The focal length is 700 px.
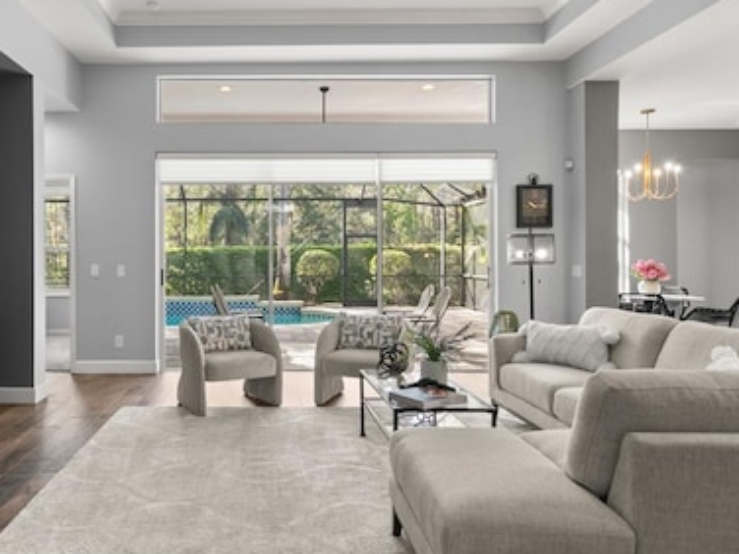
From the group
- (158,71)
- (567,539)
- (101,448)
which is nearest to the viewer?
(567,539)

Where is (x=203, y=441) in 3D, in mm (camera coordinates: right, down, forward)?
(-1079, 1061, 4454)

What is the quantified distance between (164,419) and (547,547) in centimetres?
353

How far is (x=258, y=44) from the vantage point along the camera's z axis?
631 cm

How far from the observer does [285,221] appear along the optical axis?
721 centimetres

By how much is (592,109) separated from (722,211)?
4.90 m

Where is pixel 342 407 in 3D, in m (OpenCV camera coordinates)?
(-0.22, 1.02, 5.51)

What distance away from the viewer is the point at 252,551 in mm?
2875

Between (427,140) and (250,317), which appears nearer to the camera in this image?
(250,317)

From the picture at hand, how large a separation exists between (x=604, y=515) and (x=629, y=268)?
8.81m

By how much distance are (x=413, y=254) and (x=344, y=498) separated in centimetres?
417

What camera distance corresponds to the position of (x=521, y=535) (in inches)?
82.2

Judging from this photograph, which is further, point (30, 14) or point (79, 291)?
point (79, 291)

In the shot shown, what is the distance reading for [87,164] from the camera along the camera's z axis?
6722mm

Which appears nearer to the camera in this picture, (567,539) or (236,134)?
(567,539)

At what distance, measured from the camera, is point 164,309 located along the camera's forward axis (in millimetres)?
7008

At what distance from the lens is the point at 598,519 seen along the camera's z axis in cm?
214

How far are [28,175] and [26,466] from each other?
264 cm

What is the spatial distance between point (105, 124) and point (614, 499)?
603cm

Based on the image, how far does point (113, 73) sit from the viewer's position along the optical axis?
6.70m

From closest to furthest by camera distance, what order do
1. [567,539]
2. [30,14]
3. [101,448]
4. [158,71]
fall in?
[567,539] < [101,448] < [30,14] < [158,71]

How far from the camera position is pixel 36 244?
5.51 metres

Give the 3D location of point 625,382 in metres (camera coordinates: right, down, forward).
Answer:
(0.75, 0.31, 2.22)
